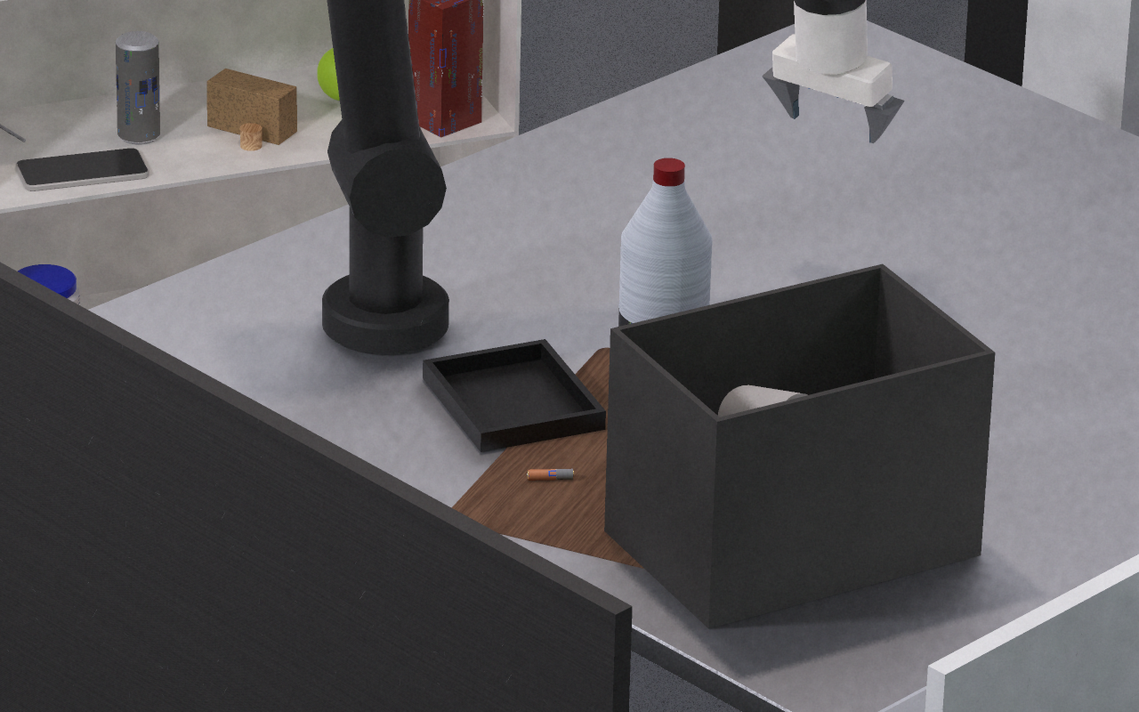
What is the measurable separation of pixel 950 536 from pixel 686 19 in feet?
8.669

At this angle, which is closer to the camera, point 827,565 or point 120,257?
point 827,565

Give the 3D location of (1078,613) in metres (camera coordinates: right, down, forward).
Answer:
(0.454, 0.230, 4.611)

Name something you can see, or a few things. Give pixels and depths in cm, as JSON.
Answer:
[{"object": "tray", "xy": [513, 395], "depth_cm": 518.1}]

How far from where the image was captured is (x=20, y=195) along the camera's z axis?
627.6 centimetres

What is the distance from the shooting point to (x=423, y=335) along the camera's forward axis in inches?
207.04

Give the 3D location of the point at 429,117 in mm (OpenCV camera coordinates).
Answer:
(-175, -298, 6446)

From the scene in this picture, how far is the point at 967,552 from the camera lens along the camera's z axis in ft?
16.143

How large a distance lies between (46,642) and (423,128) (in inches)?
63.47

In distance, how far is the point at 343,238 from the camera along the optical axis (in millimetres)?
5485

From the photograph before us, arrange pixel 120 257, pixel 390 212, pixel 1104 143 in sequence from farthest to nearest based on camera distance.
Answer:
pixel 120 257
pixel 1104 143
pixel 390 212

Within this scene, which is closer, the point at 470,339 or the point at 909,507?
the point at 909,507

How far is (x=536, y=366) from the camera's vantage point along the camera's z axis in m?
5.236

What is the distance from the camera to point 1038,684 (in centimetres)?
460.5

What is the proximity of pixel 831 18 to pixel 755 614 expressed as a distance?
2.320ft

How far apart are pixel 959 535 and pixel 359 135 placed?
748 millimetres

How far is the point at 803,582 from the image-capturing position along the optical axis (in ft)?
15.860

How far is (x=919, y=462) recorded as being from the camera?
4.840 meters
